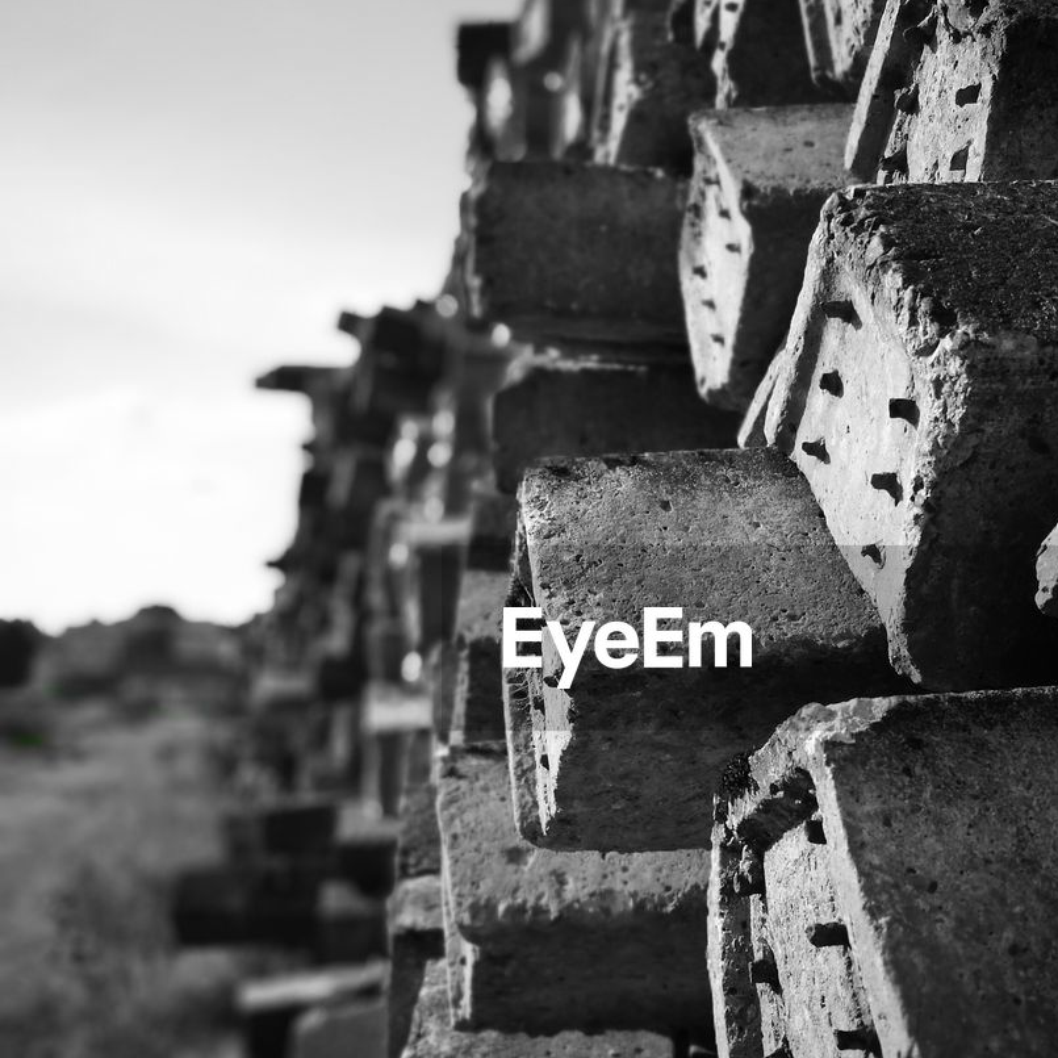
Input: Distance between the weathered concrete block located at (703, 572) and the spot at pixel (1046, 440) please
I need it in inches.
Output: 8.0 inches
Input: Compute the depth of the spot at pixel (728, 939) in camera coordinates. I need it in inches.
Output: 40.6 inches
Input: Estimate how far from the lens the weathered concrete block located at (703, 572) is. I need it in inches.
Output: 40.8 inches
Input: The spot at pixel (1046, 440) is less than 23 inches from camera, true? Write 1 for yes and 0 for no.
Output: 0
Input: When you look at this photo, can you tell me which of the two, the spot at pixel (599, 1019) or the spot at pixel (645, 544), is positioned farther away from the camera that took it?
Output: the spot at pixel (599, 1019)
Input: Please determine how far apart the spot at pixel (599, 1019) and the spot at pixel (728, 939) are. I need it in inches.
Output: 12.0 inches
